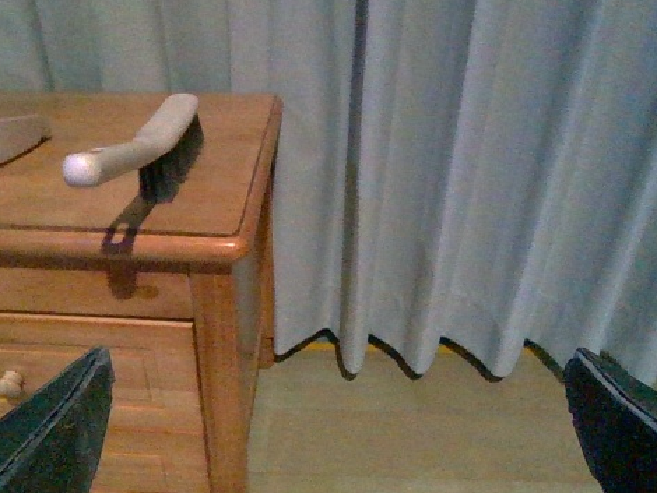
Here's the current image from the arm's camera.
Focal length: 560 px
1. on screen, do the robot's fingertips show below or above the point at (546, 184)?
In the frame, the robot's fingertips are below the point at (546, 184).
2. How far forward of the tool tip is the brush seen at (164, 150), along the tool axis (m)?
0.378 m ahead.
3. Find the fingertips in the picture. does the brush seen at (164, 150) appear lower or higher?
The brush seen at (164, 150) is higher in the picture.
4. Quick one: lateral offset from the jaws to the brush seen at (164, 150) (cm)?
Close to 11.6 cm to the left.
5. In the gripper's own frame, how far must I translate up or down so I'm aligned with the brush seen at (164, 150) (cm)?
The gripper should go 10.0 cm down.
